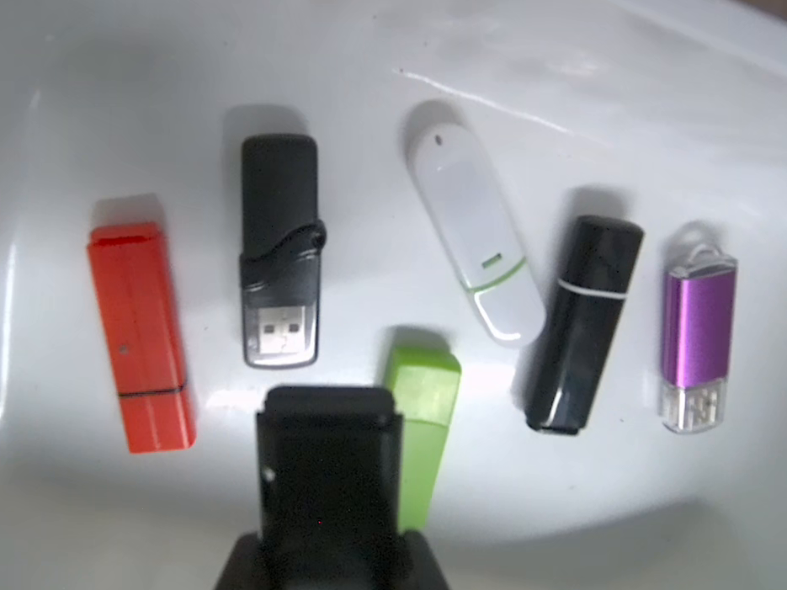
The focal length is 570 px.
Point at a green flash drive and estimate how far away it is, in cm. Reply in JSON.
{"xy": [423, 374], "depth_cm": 14.5}
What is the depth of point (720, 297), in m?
0.149
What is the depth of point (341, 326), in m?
0.148
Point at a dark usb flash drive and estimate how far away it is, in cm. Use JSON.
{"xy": [283, 230], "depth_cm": 13.1}
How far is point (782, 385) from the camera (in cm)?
16.8
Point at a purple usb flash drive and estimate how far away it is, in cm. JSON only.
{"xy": [698, 296], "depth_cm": 14.8}
